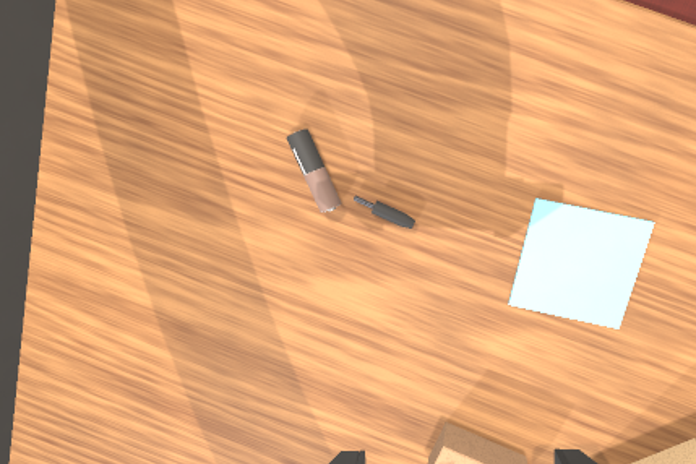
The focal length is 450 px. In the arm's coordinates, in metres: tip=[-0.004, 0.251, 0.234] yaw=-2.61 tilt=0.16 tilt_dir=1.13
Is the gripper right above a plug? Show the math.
Plug: pixel (388, 213)
Spot straight below the gripper: (467, 294)
Gap right in the image ≈ -0.049 m
Gap up in the image ≈ 0.054 m
Image right, in the arm's axes = (cos(yaw), sin(yaw)) = (cos(-2.61), sin(-2.61)) = (-0.862, -0.507)
Image up, in the arm's axes = (-sin(yaw), cos(yaw)) = (0.507, -0.862)
Move = gap right × image right + gap up × image up = -0.049 × (-0.862, -0.507) + 0.054 × (0.507, -0.862) = (0.070, -0.022) m
Target = tip + move = (-0.004, 0.251) + (0.070, -0.022) = (0.066, 0.229) m
Length of the move = √(0.070² + (-0.022)²) = 0.073 m
Lined up (within 0.02 m)? 0.073 ≥ 0.02, so no
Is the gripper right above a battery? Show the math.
Battery: pixel (313, 171)
Spot straight below the gripper: (467, 294)
Gap right in the image ≈ -0.093 m
Gap up in the image ≈ 0.080 m
Image right, in the arm's axes = (cos(yaw), sin(yaw)) = (cos(-2.61), sin(-2.61)) = (-0.862, -0.507)
Image up, in the arm's axes = (-sin(yaw), cos(yaw)) = (0.507, -0.862)
Move = gap right × image right + gap up × image up = -0.093 × (-0.862, -0.507) + 0.080 × (0.507, -0.862) = (0.121, -0.022) m
Target = tip + move = (-0.004, 0.251) + (0.121, -0.022) = (0.117, 0.229) m
Length of the move = √(0.121² + (-0.022)²) = 0.123 m
Lined up (within 0.02 m)? 0.123 ≥ 0.02, so no
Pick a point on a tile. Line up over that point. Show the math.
Tile: pixel (580, 262)
Spot straight below the gripper: (467, 294)
Gap right in the image ≈ 0.068 m
Gap up in the image ≈ 0.025 m
Image right, in the arm's axes = (cos(yaw), sin(yaw)) = (cos(-2.61), sin(-2.61)) = (-0.862, -0.507)
Image up, in the arm's axes = (-sin(yaw), cos(yaw)) = (0.507, -0.862)
Move = gap right × image right + gap up × image up = 0.068 × (-0.862, -0.507) + 0.025 × (0.507, -0.862) = (-0.046, -0.056) m
Target = tip + move = (-0.004, 0.251) + (-0.046, -0.056) = (-0.050, 0.195) m
Length of the move = √((-0.046)² + (-0.056)²) = 0.072 m
Lined up to begin with (within 0.02 m)? 0.072 ≥ 0.02, so no
